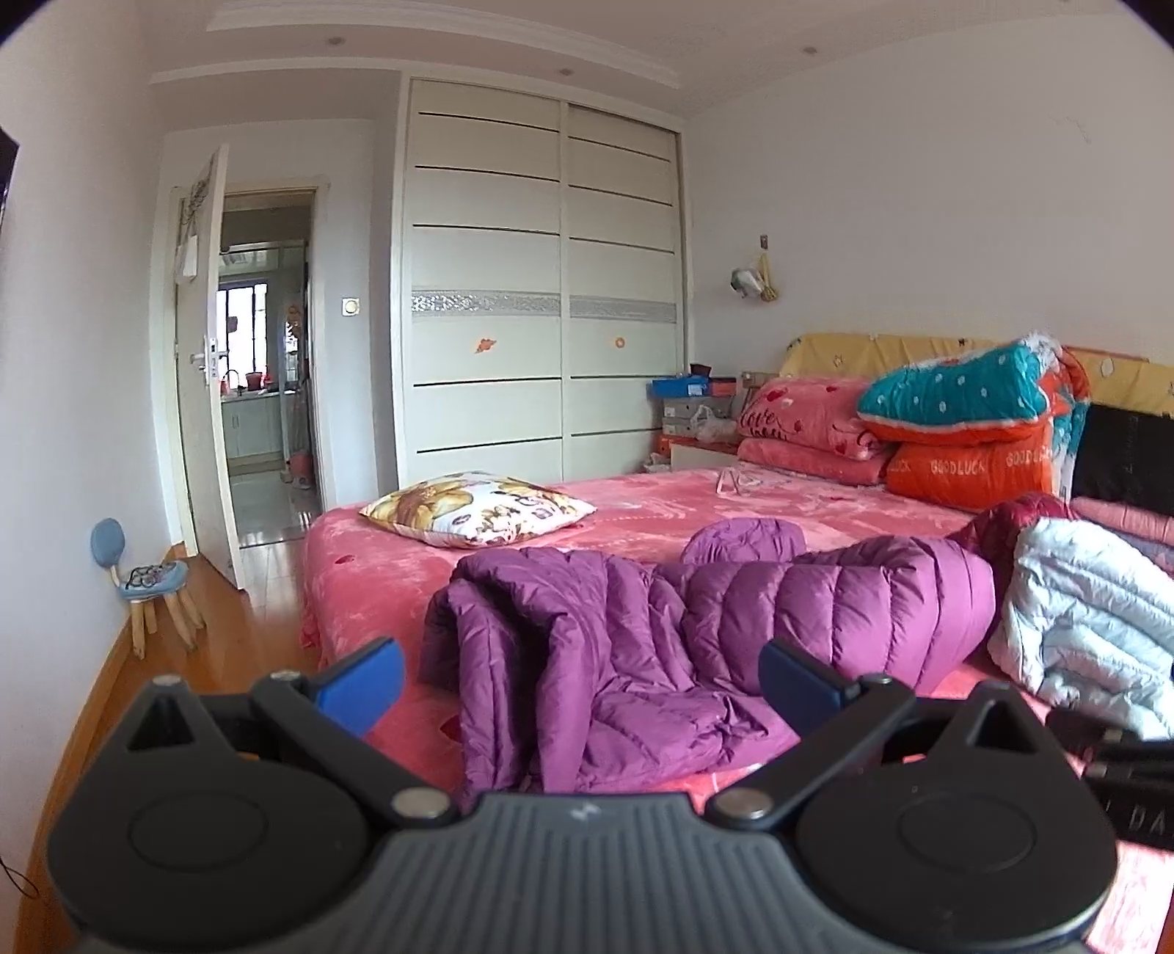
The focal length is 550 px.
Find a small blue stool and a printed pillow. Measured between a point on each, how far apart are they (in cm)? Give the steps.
Small blue stool: at (165, 581), depth ≈ 136.0 cm
Printed pillow: at (475, 508), depth ≈ 99.4 cm
Offset across the image ≈ 114.3 cm
Depth offset = 136.0 - 99.4 = 36.6 cm
Distance = sqrt(offset across the image^2 + depth offset^2) = sqrt(114.3^2 + 36.6^2) = 120.0 cm
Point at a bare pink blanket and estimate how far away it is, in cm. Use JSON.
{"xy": [373, 581], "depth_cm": 85.5}
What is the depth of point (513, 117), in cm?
209.5
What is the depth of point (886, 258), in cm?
176.3
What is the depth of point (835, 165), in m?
1.825
